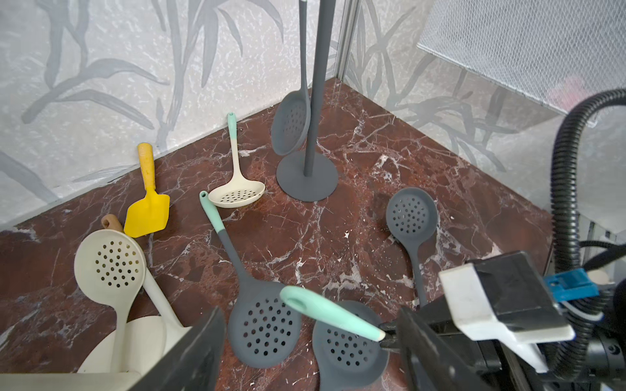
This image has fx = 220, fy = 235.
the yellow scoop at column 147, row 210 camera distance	392 millimeters.
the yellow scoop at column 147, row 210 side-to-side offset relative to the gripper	292 millimeters left.
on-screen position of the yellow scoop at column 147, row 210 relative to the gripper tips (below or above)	Above.
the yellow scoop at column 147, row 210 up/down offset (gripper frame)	113 millimeters down.
